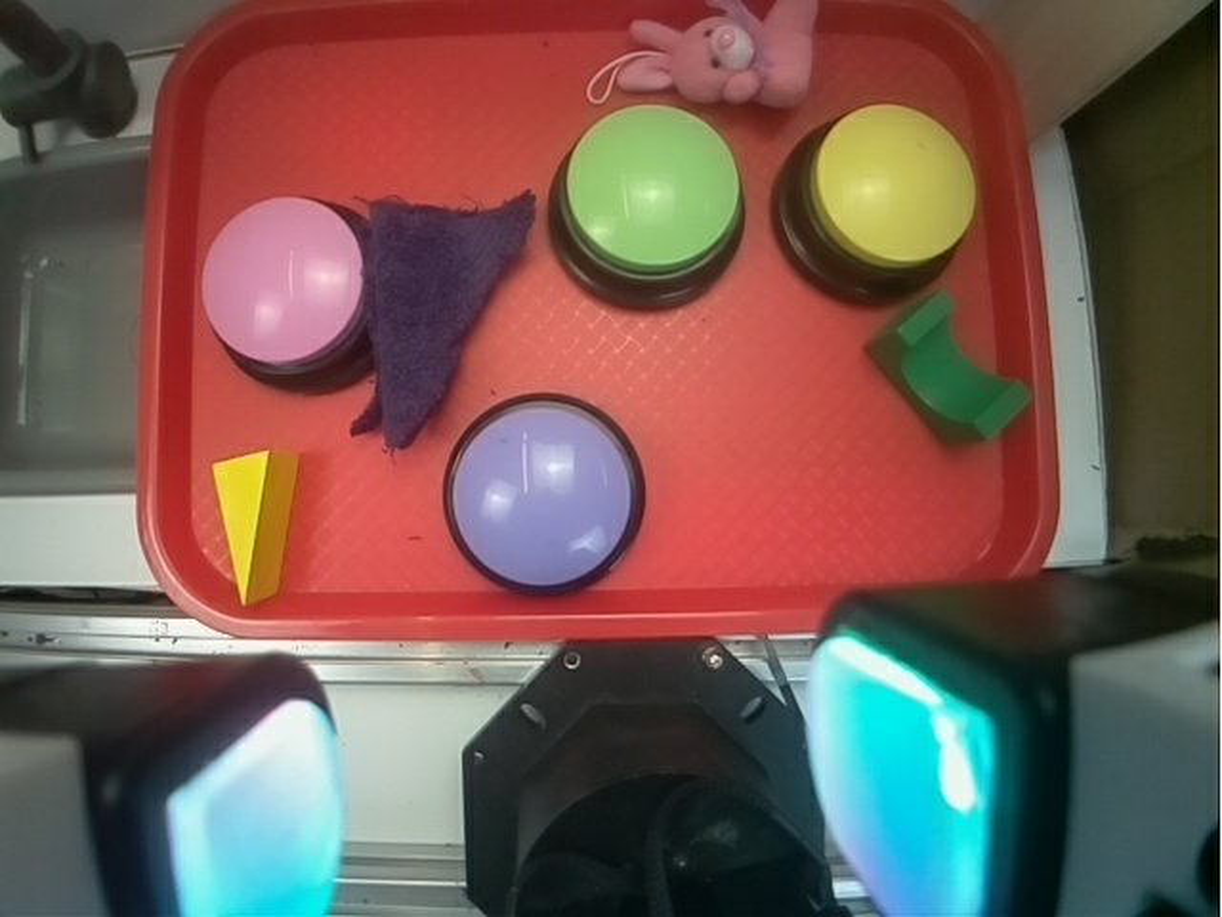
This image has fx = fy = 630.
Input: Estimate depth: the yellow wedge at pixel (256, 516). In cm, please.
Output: 26 cm
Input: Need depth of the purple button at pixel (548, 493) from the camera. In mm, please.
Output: 247 mm
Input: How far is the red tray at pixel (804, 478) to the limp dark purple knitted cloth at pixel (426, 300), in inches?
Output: 7 in
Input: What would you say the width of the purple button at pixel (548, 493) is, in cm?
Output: 8 cm
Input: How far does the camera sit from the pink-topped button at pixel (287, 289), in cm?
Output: 26 cm
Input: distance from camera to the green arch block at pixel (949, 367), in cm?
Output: 28 cm
